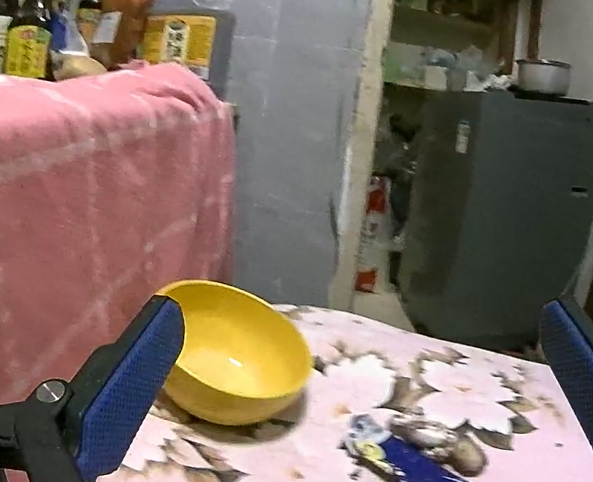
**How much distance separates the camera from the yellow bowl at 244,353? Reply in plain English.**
396 mm or so.

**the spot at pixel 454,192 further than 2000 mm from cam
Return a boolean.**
False

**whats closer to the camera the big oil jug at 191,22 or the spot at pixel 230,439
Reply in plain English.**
That would be the spot at pixel 230,439.

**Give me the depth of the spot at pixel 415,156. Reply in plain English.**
Its depth is about 1580 mm.

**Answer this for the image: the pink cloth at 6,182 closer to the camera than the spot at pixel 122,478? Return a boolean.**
True

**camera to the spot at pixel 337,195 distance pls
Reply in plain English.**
Maybe 771 mm.

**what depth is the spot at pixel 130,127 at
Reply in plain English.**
294 mm, roughly.

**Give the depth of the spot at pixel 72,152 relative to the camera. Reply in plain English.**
Approximately 220 mm.

